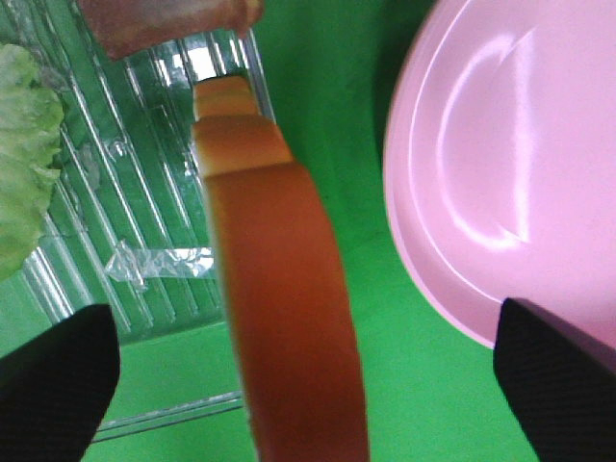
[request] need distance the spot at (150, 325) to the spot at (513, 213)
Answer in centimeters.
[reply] About 17.7 cm apart.
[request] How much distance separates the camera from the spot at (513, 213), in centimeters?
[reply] 21.6 cm, roughly.
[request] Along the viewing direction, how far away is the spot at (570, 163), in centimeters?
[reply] The spot at (570, 163) sits about 21.0 cm away.
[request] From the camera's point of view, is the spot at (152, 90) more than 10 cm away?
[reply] yes
